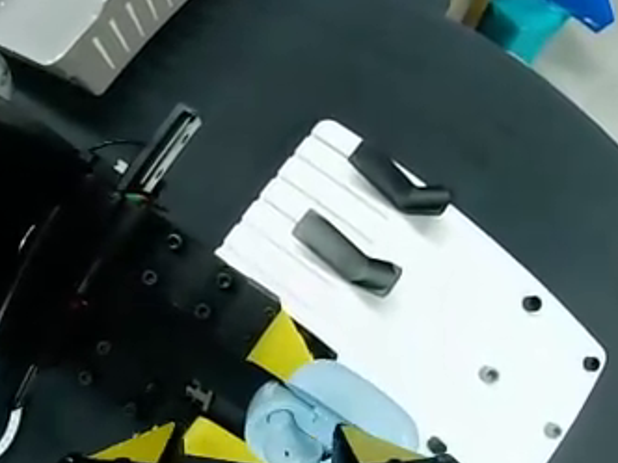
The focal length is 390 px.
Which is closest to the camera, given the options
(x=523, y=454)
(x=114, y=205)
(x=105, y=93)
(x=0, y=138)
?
(x=0, y=138)

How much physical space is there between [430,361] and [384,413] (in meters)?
0.156

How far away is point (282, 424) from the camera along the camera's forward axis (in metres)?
0.109

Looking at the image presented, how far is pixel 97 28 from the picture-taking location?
24.0 cm

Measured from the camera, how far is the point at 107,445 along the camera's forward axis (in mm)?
234

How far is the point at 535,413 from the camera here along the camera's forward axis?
0.235 m

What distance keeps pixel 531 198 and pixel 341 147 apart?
0.157 meters

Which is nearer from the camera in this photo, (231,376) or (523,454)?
(231,376)

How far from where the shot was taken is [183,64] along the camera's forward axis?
0.303m

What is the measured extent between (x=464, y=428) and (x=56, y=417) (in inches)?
12.18

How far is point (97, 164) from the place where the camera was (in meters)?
0.120

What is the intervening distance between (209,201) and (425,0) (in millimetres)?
519

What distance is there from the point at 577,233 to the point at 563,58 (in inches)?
55.91

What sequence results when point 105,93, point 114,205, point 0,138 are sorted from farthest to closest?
point 105,93
point 114,205
point 0,138

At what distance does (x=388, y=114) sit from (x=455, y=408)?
219 millimetres

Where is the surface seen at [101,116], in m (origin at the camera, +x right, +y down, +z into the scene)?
(-0.173, -0.105, 0.293)

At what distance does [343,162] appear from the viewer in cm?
27.3

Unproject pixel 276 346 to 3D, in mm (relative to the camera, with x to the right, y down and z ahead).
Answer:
(-10, 35, 116)

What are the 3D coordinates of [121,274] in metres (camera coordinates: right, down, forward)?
(-0.060, 0.013, 0.117)

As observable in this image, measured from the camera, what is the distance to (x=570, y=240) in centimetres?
27.2

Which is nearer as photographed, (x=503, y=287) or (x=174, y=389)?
(x=174, y=389)

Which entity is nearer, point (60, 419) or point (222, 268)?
point (222, 268)

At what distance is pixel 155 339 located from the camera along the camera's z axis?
0.117 metres
